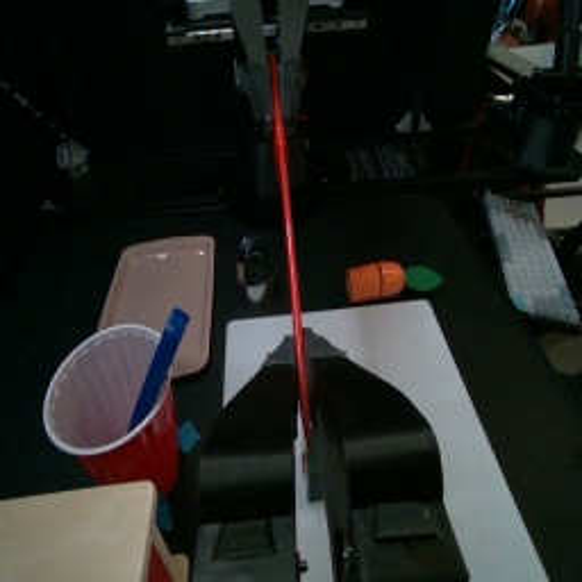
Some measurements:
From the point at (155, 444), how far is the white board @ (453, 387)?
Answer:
~29.5 cm
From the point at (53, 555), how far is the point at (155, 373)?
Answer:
~9.7 cm
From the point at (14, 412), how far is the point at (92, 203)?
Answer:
~39.1 cm
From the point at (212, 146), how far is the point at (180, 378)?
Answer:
~50.5 cm
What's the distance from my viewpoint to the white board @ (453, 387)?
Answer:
~37.1 cm
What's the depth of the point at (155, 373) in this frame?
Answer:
~25.3 cm
